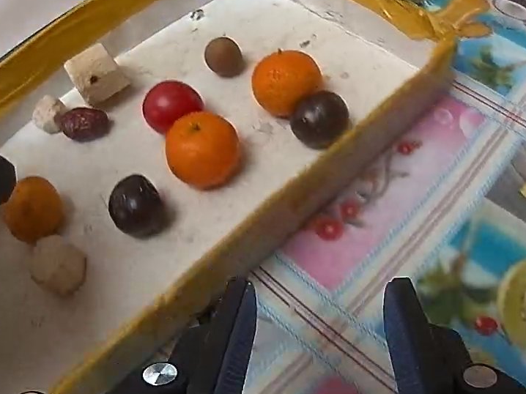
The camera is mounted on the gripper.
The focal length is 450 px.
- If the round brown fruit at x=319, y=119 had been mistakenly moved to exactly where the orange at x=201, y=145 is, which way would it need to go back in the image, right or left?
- Right.
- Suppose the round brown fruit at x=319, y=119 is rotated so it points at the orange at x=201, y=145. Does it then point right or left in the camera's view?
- Left.
